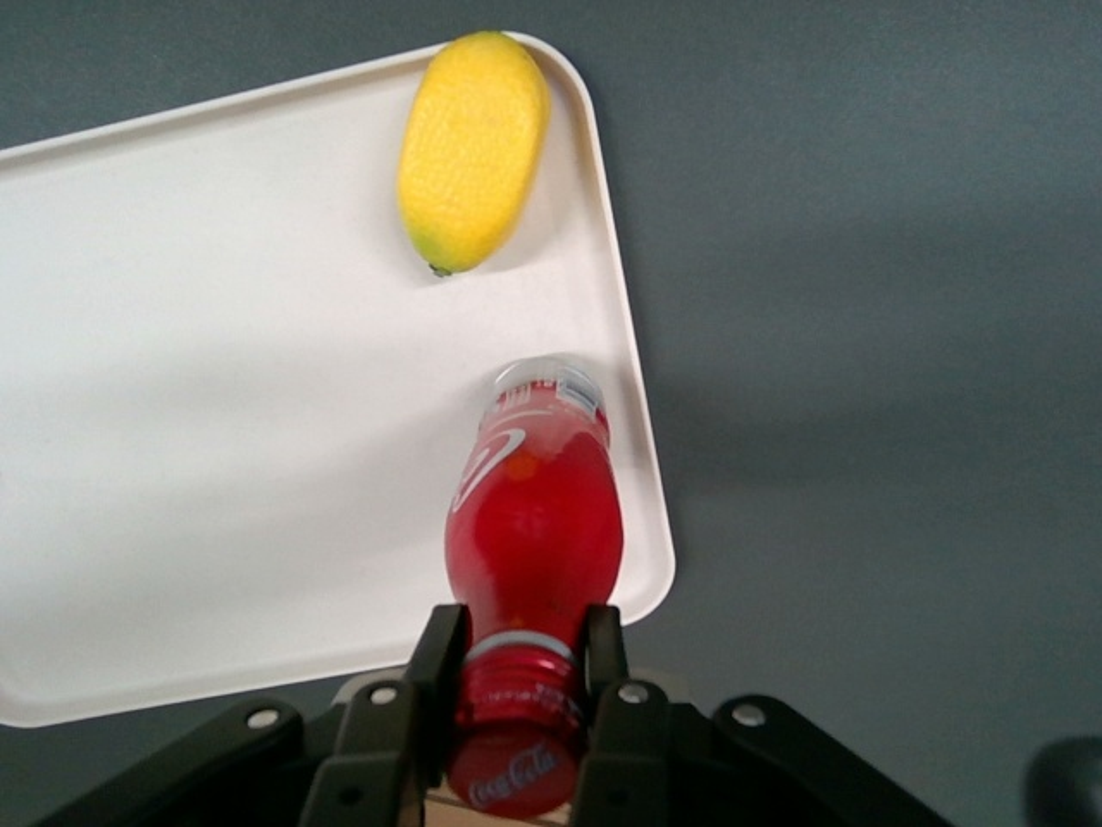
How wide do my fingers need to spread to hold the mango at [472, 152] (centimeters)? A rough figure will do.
about 5 centimeters

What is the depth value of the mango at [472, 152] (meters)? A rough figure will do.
about 0.23 meters

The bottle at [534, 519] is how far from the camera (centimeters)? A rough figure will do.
about 16 centimeters

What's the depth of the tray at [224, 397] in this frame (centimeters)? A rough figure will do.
about 30 centimeters

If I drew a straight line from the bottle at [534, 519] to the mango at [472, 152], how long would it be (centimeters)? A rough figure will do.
about 13 centimeters

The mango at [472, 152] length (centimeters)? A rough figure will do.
about 9 centimeters

